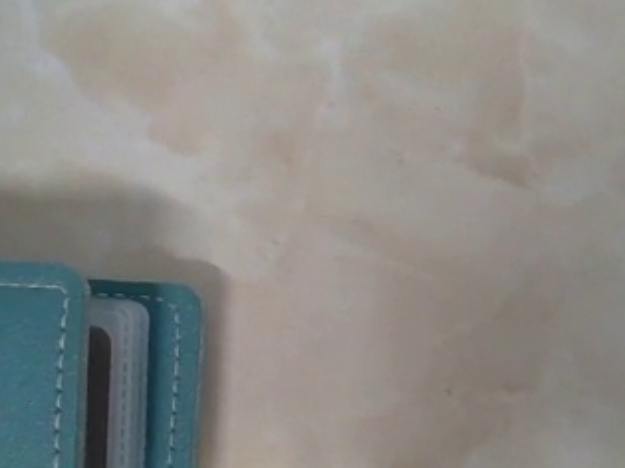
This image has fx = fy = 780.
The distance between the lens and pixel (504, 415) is 129 mm.
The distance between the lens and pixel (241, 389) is 133 mm.
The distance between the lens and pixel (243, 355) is 134 mm.
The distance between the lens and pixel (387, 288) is 133 mm.
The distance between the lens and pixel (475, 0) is 136 mm.
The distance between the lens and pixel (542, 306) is 131 mm.
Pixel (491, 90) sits 135 mm from the camera.
